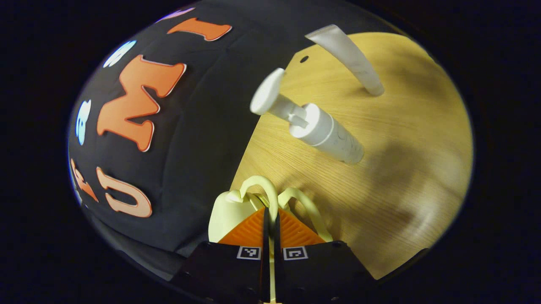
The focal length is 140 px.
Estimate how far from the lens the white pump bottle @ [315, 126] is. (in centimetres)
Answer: about 11.9 cm
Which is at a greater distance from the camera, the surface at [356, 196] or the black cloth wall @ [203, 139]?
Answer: the black cloth wall @ [203, 139]
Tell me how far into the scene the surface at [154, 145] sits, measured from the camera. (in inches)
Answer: about 14.8 in
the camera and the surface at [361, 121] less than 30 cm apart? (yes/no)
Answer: yes
